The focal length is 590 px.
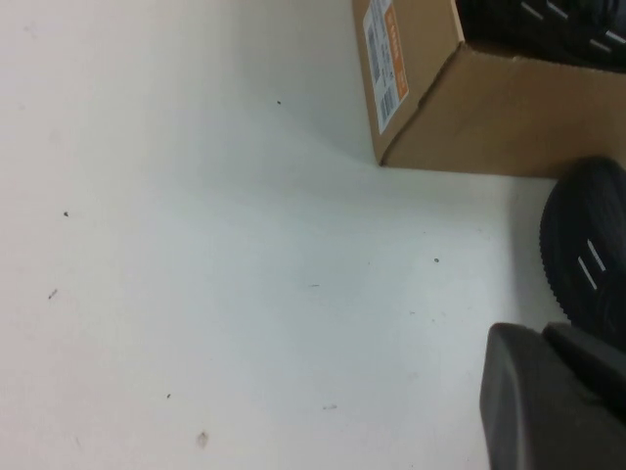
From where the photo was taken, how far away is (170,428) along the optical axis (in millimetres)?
325

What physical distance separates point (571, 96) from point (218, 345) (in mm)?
262

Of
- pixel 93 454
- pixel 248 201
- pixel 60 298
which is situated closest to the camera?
pixel 93 454

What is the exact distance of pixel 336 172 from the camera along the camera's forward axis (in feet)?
1.391

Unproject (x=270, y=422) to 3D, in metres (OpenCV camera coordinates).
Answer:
(-0.022, 0.099, 0.340)

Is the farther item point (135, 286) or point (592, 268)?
point (592, 268)

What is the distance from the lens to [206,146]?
40.5 centimetres

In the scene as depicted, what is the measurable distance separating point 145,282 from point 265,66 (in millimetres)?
194

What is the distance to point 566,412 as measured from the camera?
7.8cm

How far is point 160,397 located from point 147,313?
0.161 ft

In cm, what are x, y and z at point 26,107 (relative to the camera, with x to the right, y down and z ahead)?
(-18.0, -9.0, 38.3)

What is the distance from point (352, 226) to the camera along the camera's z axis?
16.09 inches

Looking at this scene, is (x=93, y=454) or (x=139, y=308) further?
(x=139, y=308)

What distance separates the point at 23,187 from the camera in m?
0.360

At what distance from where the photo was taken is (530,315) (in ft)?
1.364

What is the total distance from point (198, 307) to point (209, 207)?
0.070 m

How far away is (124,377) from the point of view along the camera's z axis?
0.330 m

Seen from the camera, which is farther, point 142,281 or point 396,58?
point 396,58

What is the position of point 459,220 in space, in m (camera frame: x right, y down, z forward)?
(0.110, -0.020, 0.434)

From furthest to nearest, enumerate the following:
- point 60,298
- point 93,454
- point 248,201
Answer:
point 248,201, point 60,298, point 93,454

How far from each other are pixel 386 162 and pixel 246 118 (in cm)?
10.5

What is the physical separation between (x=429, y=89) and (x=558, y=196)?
0.471 ft

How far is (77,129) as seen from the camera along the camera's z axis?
0.385 meters
